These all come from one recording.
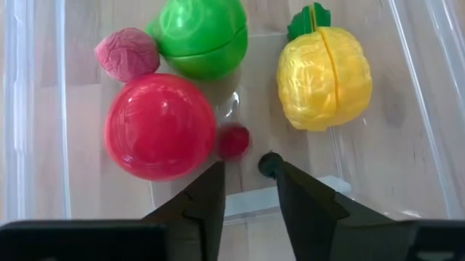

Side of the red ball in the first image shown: left.
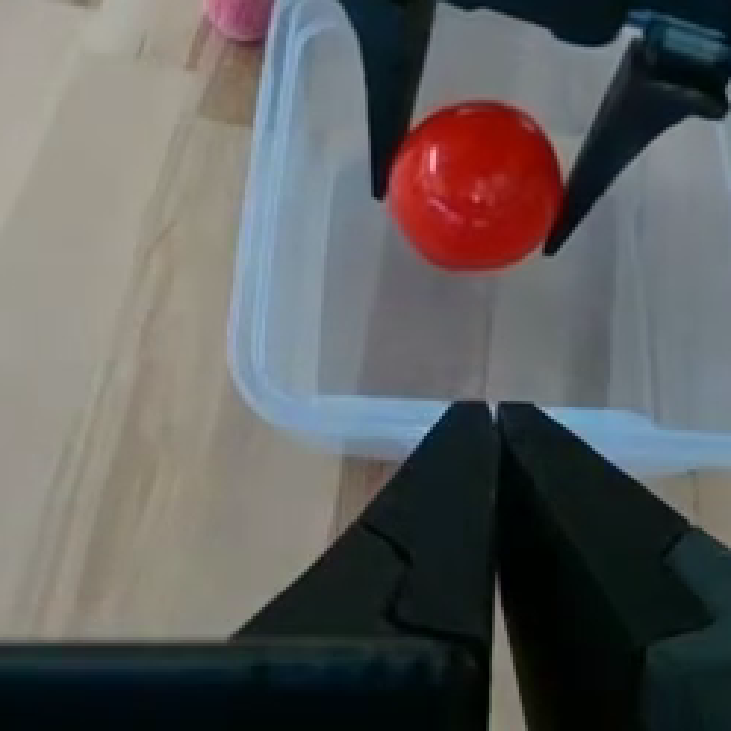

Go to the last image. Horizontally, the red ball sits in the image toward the right.
